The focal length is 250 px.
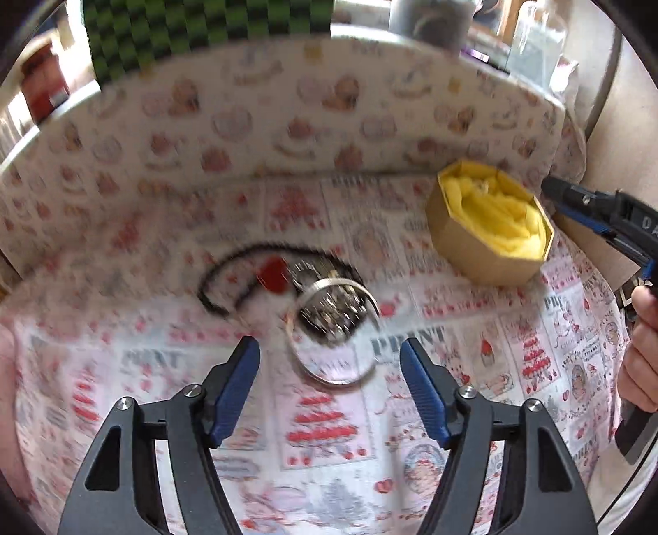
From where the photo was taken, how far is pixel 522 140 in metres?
0.215

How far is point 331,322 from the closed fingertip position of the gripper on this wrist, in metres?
0.029

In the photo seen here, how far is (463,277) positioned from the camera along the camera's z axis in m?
0.184

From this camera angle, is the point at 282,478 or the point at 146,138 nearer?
the point at 282,478

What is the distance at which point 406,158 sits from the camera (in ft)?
0.792

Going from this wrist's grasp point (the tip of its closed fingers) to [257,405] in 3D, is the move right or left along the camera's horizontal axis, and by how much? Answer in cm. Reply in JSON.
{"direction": "left", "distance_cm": 4.0}

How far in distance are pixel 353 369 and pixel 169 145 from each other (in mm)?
238

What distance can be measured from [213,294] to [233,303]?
18 millimetres

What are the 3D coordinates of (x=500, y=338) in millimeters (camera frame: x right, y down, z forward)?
(133, 49, 156)

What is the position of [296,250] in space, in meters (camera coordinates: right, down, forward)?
(-0.023, -0.018, 0.186)

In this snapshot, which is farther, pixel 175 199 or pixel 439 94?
pixel 175 199

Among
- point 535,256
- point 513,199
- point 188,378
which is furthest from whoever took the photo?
point 513,199

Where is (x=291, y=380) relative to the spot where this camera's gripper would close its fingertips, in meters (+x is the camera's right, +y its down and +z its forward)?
(-0.021, 0.027, 0.008)

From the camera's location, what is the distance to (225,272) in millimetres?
174

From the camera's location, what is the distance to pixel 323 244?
0.633ft

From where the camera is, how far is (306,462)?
11.2cm

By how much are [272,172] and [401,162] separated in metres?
0.136

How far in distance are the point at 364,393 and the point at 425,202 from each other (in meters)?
0.183

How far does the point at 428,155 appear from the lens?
0.784 ft

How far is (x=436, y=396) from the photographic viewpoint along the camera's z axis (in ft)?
0.236

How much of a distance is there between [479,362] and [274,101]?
0.254 meters

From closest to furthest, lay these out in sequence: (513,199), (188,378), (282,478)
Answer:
(282,478) < (188,378) < (513,199)

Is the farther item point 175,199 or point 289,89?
point 175,199

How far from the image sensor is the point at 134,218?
0.202m

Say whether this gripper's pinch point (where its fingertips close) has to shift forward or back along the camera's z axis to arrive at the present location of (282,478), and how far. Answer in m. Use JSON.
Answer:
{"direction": "back", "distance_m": 0.025}

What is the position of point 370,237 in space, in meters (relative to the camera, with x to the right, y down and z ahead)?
(0.034, -0.030, 0.196)

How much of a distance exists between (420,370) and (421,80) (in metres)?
0.224
